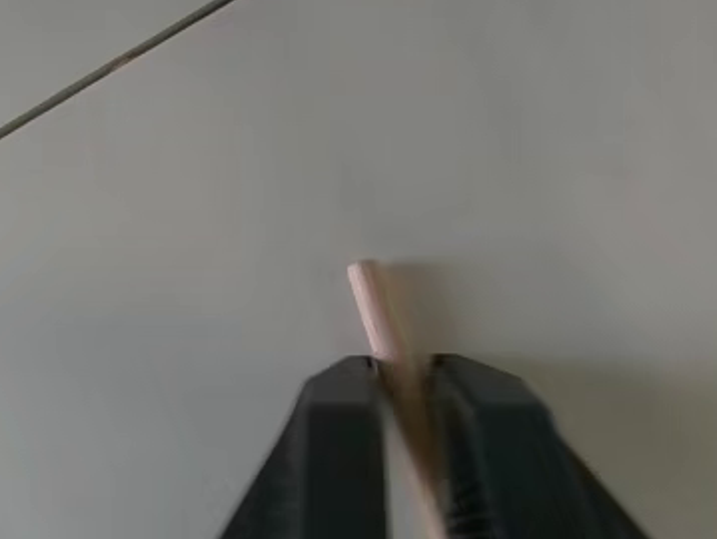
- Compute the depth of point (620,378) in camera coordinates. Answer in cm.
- Around 10.5 centimetres.
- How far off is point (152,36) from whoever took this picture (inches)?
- Around 4.5 inches.
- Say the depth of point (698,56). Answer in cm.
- Around 11.0 centimetres.
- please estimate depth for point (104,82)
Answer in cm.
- Around 11.5 centimetres.
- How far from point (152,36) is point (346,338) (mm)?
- Around 52 millimetres.
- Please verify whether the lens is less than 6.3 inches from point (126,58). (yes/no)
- Yes.
